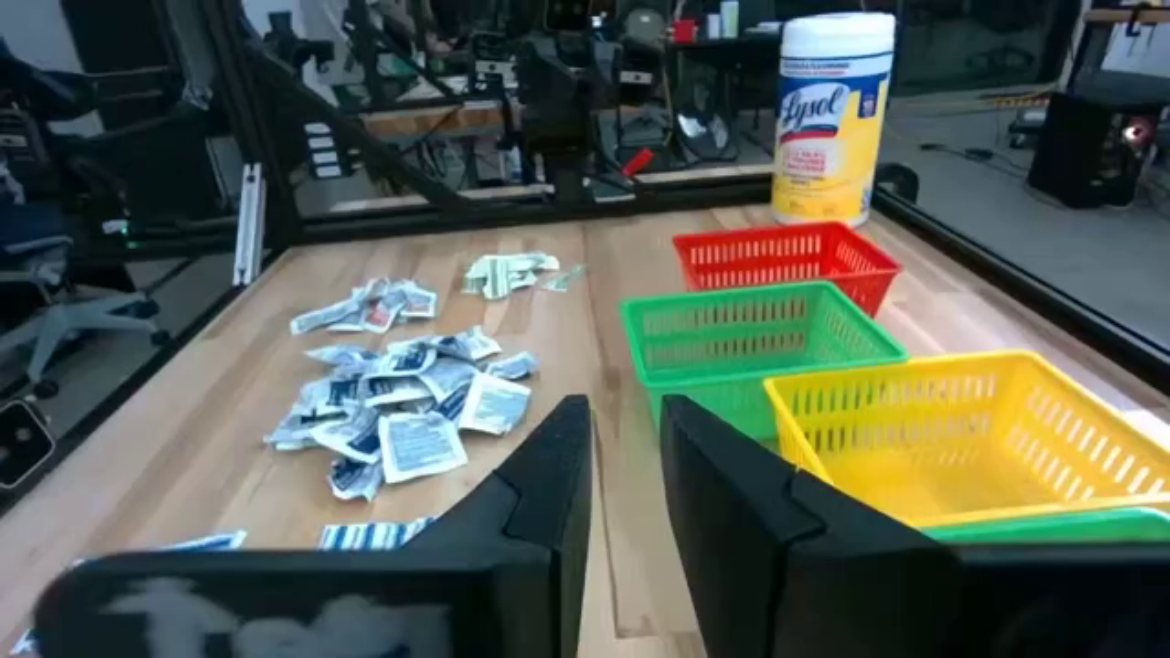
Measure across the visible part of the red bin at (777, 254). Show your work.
Physical size: about 17.6 cm
Opposite edges: (674, 243), (895, 275)
Size in pixels = sqrt((895 - 674)^2 + (275 - 243)^2) = 223 px
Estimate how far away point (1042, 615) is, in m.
0.037
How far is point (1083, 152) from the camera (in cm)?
309.3
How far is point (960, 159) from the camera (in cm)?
383.6
